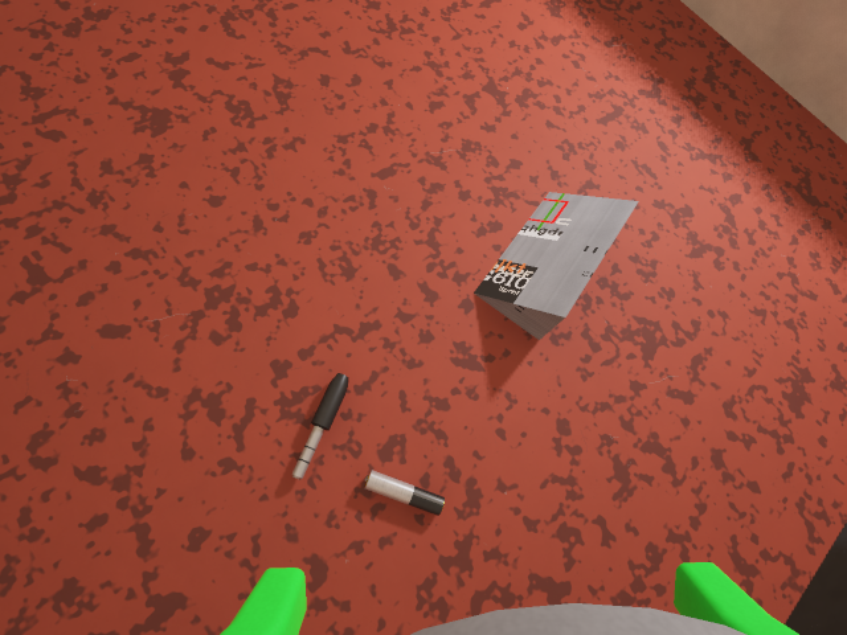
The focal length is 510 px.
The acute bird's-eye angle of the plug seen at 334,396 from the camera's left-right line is 70 deg.
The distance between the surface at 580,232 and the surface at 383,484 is 20.9 cm.
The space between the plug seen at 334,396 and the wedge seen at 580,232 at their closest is 10.3 cm.
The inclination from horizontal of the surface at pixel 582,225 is 37 deg.
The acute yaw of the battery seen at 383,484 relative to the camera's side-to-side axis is 19 deg.
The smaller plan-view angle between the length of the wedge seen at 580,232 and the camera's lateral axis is 55 deg.
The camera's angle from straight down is 24 deg.
